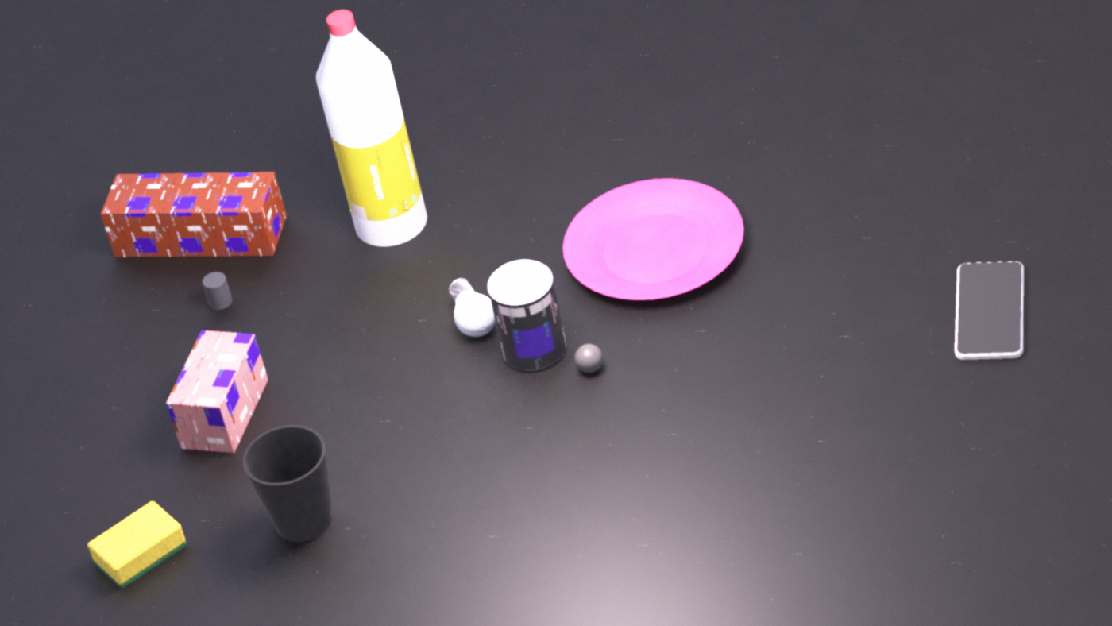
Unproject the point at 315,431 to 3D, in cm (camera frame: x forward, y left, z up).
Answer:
(339.0, 26.0, -12.8)

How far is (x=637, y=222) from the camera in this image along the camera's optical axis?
3.715m

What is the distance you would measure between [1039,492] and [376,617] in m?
0.711

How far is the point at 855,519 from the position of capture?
3.312m

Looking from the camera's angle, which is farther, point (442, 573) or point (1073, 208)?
point (1073, 208)

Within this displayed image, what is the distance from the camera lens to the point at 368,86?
360.7 centimetres

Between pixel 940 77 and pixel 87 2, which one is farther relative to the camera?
pixel 87 2

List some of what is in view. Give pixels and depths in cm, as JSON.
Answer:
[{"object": "ball", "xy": [588, 358], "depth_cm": 352.1}, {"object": "can", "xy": [527, 314], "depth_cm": 349.8}]

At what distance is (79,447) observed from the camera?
11.756 feet

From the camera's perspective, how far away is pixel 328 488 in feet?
11.152

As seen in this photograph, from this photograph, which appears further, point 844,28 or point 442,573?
point 844,28

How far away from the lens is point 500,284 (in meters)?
3.510

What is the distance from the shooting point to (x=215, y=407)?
3.489 metres

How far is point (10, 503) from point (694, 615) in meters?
0.816

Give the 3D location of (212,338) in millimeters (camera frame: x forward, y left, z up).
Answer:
(3574, 392, -29)

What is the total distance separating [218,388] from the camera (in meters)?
3.510

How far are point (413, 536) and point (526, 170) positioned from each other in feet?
2.002

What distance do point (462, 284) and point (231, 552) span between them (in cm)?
43.9
